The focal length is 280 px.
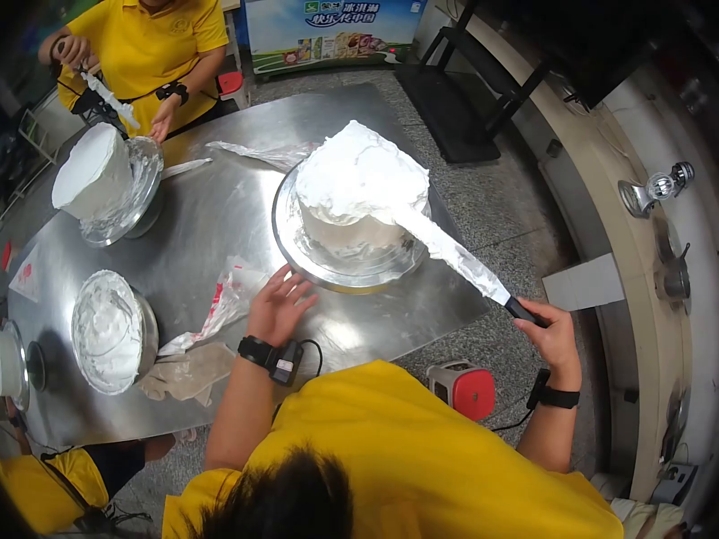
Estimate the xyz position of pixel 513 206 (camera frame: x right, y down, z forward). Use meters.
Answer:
(1.001, -0.414, 1.573)

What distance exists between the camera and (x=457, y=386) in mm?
1047

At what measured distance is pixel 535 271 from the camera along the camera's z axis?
1488 mm

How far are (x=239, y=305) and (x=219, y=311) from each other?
0.153 ft

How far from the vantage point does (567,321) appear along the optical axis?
29.2 centimetres

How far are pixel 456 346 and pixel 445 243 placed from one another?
3.746ft

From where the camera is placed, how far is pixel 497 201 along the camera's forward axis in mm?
1574

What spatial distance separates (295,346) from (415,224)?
247mm

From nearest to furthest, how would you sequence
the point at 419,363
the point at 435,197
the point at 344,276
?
the point at 344,276, the point at 435,197, the point at 419,363

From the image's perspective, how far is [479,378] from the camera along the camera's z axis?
1.032m

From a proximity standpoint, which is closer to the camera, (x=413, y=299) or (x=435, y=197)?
(x=413, y=299)

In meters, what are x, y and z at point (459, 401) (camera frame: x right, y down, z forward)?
(0.431, 0.572, 1.044)

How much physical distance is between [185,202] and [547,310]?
776 mm

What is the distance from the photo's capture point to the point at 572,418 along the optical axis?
256 mm

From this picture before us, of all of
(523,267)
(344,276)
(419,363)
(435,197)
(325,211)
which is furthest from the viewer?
(523,267)

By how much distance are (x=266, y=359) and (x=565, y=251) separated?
203.1cm

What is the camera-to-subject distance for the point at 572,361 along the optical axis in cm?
27.8

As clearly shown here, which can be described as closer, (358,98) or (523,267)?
(358,98)

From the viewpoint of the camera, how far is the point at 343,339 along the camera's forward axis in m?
0.559

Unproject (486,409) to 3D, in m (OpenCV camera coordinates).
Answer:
(0.565, 0.627, 1.025)

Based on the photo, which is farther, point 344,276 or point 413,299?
point 413,299

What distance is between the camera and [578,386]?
27.6 centimetres

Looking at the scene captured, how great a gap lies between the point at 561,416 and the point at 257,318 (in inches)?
17.98
